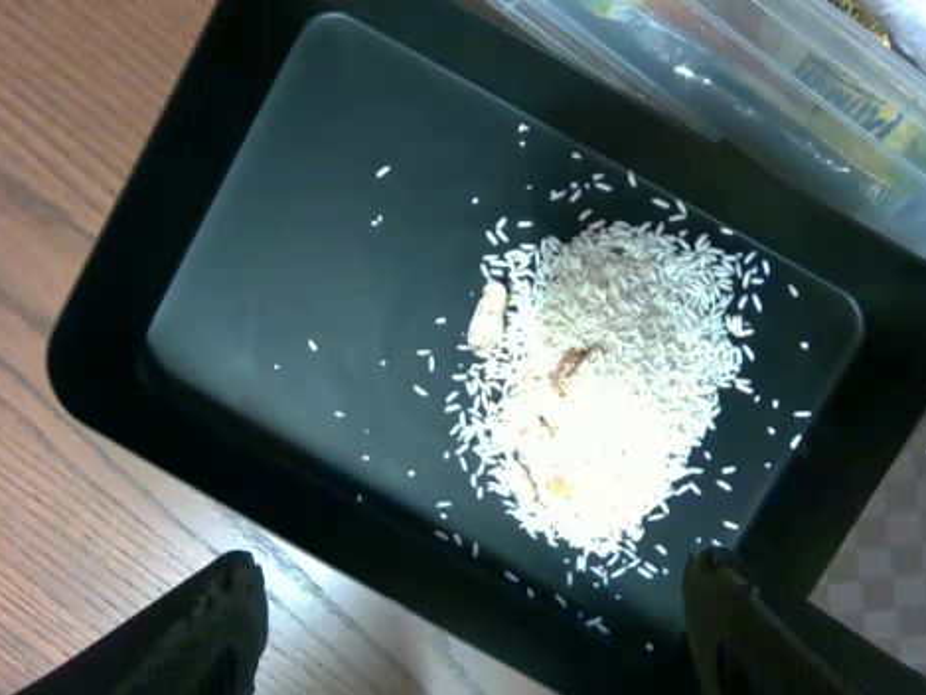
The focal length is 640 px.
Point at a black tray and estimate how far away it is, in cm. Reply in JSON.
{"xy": [194, 376], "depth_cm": 25.9}
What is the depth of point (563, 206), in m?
0.25
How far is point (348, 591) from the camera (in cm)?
26.4
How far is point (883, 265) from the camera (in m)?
0.22
